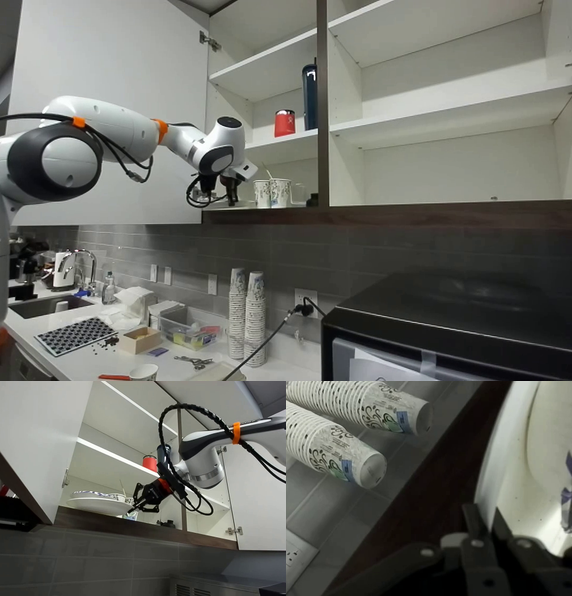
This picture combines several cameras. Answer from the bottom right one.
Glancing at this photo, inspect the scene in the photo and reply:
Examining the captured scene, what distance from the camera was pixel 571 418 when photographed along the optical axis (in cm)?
16.9

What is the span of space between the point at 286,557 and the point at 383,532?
1.562 ft

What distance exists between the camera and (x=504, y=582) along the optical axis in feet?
0.324

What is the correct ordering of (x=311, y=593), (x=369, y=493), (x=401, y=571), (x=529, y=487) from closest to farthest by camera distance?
(x=401, y=571) < (x=529, y=487) < (x=311, y=593) < (x=369, y=493)

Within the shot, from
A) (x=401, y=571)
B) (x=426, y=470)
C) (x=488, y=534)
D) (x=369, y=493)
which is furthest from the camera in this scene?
(x=369, y=493)

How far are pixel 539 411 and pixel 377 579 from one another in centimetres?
11.4

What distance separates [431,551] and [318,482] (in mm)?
650

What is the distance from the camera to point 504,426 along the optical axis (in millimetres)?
147

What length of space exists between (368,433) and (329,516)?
0.670 ft

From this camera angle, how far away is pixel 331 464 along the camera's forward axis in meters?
0.567

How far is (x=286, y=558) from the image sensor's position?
2.072 feet

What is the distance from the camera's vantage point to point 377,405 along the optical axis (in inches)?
24.51

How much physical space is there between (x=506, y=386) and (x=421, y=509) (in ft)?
0.381

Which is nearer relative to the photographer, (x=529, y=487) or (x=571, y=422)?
(x=571, y=422)

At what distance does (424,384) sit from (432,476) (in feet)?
2.029

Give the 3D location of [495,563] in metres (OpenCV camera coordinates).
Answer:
(0.021, 0.024, 0.116)

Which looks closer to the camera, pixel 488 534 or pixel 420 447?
pixel 488 534

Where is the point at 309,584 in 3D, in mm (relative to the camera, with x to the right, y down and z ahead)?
(-206, 166, 605)

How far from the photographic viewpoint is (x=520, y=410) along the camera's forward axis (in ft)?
0.482

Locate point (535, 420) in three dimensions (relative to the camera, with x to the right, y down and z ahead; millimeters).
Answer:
(50, -32, 173)

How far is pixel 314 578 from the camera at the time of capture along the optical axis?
23.98 inches

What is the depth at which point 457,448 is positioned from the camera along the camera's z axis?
249 millimetres

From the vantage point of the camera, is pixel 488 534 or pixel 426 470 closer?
pixel 488 534
